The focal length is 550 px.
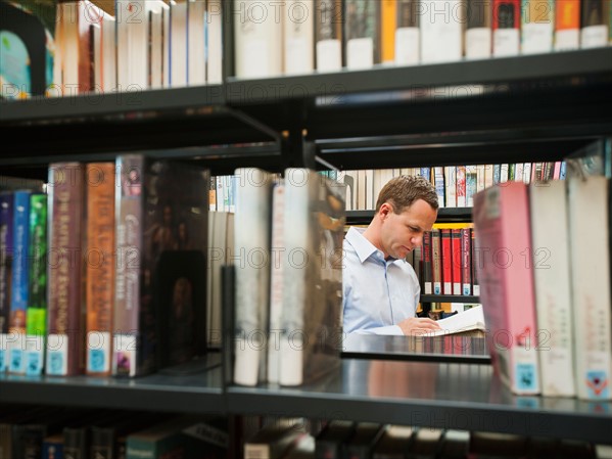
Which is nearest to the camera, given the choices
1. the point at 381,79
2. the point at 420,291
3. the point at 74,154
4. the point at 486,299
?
the point at 381,79

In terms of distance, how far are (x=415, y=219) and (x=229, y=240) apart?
5.34 feet

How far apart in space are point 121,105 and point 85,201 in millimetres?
168

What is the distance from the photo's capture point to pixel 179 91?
31.1 inches

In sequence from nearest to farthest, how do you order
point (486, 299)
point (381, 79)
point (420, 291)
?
point (381, 79) → point (486, 299) → point (420, 291)

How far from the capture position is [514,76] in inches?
26.5

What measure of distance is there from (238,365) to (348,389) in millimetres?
157

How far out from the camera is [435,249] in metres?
3.11

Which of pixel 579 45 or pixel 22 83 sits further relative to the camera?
pixel 22 83

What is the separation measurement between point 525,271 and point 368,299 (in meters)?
1.86

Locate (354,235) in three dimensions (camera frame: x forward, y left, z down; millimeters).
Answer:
(2654, -232, 30)

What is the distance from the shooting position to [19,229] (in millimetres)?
898

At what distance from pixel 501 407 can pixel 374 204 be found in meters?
2.58

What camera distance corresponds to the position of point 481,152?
42.8 inches

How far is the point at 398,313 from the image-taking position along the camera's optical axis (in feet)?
8.71

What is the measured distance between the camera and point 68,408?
1014 millimetres

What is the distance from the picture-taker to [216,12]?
911mm

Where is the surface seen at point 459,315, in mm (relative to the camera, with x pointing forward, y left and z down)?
(2048, -571, 320)

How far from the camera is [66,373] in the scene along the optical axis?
847 mm

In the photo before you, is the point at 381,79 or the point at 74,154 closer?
the point at 381,79

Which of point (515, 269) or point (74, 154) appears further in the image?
point (74, 154)

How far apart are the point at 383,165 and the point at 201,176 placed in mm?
420

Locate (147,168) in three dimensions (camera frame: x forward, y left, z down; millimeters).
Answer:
(840, 242, -93)
